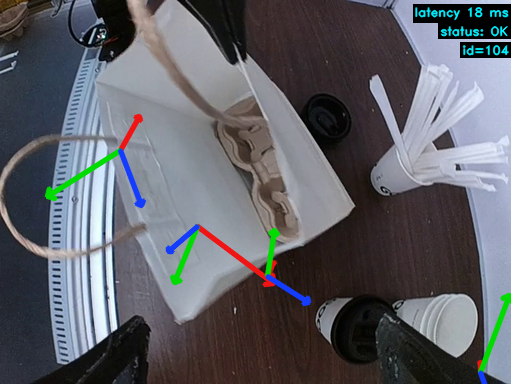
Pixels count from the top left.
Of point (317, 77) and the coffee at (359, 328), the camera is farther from point (317, 77).
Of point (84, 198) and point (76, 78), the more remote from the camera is point (76, 78).
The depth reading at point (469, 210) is 18.6 inches.
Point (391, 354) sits 3.1 inches from the camera.
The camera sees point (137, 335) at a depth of 3.3 inches.
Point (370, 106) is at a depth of 19.9 inches.
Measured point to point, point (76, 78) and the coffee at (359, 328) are 26.0 inches apart.
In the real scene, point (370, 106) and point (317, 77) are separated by 4.8 inches, point to point.
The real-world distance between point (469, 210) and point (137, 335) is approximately 25.2 inches.
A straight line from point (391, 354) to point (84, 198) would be 18.0 inches long.
